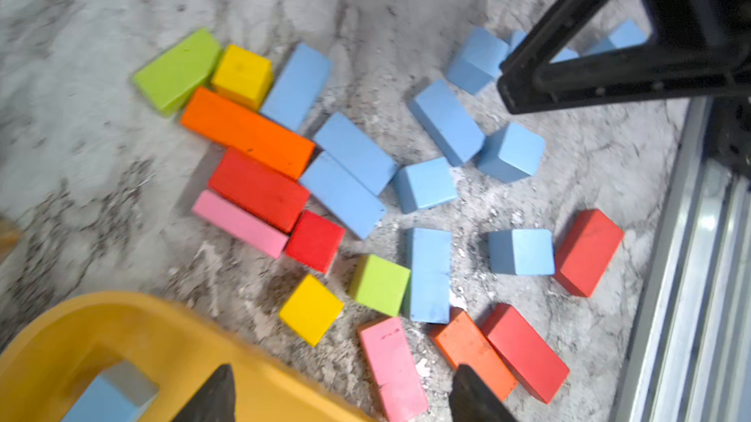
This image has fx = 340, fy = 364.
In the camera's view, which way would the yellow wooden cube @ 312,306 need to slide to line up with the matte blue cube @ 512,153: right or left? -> Right
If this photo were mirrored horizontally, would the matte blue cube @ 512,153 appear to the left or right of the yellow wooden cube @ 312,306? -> Left
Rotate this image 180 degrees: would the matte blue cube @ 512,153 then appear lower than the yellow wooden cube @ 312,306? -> Yes
